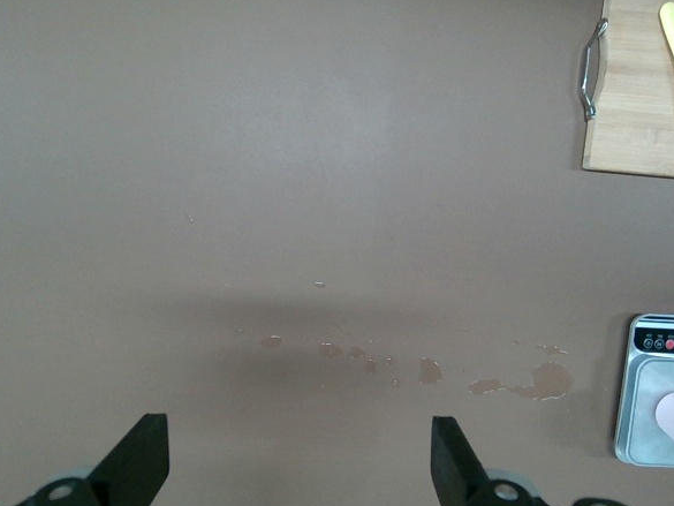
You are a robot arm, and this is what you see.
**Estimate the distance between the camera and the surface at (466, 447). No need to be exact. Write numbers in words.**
thirteen centimetres

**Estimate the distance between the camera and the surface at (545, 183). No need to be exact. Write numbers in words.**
fifty-seven centimetres

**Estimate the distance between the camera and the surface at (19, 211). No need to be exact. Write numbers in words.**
fifty-four centimetres

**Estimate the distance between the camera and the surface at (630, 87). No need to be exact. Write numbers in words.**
fifty-five centimetres

